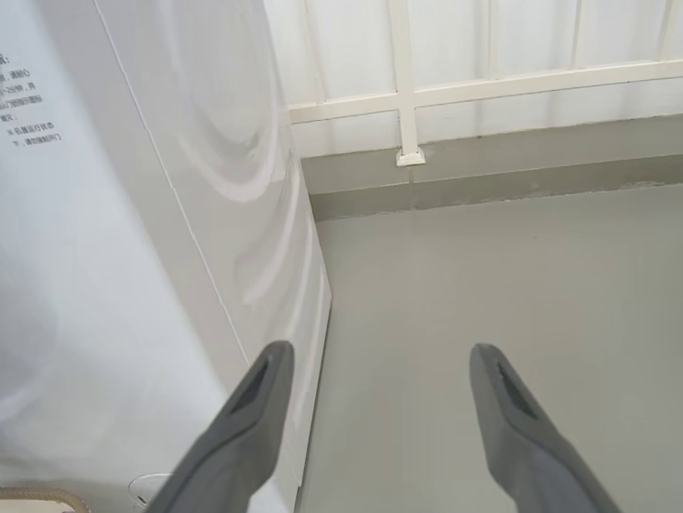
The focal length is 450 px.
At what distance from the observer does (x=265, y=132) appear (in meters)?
0.50

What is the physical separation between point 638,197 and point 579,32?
0.35 m

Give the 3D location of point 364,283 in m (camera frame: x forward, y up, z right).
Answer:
(0.804, -0.050, 0.046)

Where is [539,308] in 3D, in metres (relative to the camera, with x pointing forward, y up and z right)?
(0.655, -0.080, 0.305)

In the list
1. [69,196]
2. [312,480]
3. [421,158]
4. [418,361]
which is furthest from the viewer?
[421,158]

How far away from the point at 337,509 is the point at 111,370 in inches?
11.56

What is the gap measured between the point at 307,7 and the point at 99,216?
76.6cm

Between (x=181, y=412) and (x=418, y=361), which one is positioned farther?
(x=418, y=361)

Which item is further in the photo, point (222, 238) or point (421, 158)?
point (421, 158)

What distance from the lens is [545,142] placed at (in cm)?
99.6

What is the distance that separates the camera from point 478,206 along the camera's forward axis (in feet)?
3.10

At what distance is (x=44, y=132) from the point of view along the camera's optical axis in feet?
0.78

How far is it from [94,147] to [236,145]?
177 mm

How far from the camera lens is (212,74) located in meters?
0.37

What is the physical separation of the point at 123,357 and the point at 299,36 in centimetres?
76.9

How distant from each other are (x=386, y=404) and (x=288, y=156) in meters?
0.35

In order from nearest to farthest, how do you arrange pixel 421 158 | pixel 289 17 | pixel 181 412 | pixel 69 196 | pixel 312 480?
pixel 69 196
pixel 181 412
pixel 312 480
pixel 289 17
pixel 421 158

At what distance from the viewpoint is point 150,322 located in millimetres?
307

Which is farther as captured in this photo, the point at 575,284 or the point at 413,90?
the point at 413,90

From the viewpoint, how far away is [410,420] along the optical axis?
547 mm

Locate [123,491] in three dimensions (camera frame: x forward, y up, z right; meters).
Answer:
(0.448, -0.241, -0.223)

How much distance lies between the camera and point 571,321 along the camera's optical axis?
61.9cm

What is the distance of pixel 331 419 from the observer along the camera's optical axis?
57.5 cm
